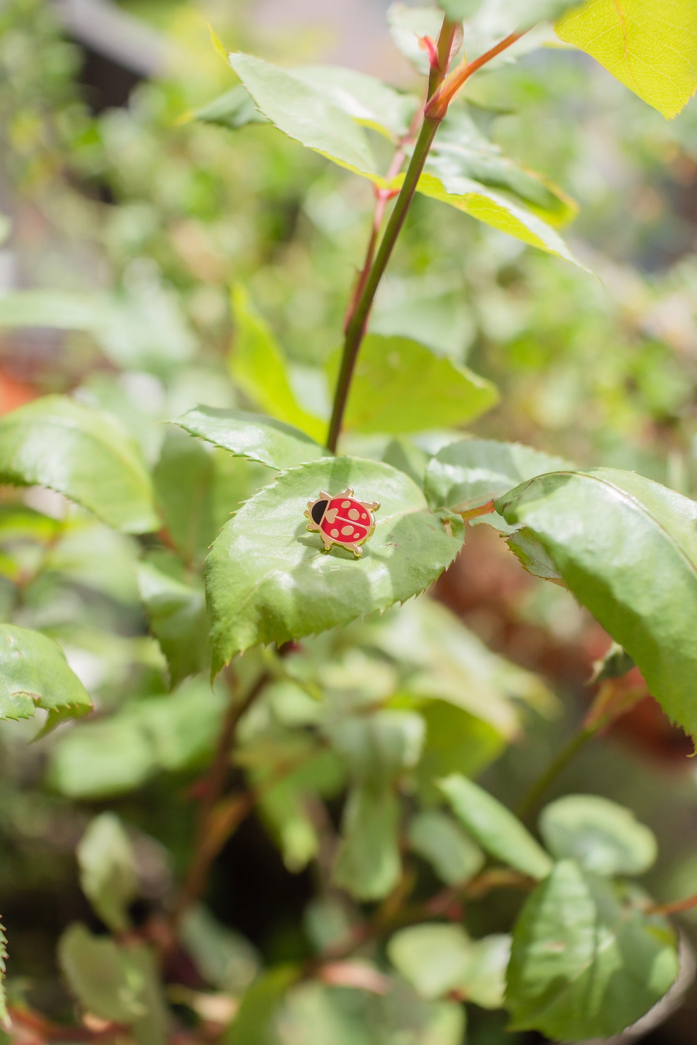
> Edge to edge, how wide is the ladybug enamel pin, in centimeters?
1.3 centimetres
